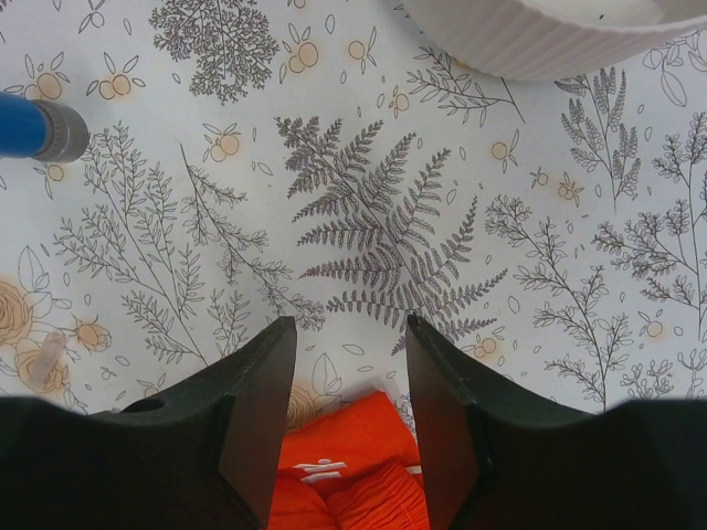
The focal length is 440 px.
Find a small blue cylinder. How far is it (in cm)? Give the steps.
Position in the image: (23, 122)
Endpoints: (23, 98), (23, 157)
Apparent size = 157 - 98 = 59 px
Actual size ~ 2.5 cm
Distance = focal length * actual size / apparent size = 440 * 2.5 / 59 = 18.6 cm
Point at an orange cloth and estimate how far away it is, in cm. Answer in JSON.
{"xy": [345, 479], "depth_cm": 25.1}
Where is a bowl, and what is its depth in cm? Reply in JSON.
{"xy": [514, 39], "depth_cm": 14.7}
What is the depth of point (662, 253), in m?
0.234
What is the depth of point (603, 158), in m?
0.224
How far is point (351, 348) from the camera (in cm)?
24.5
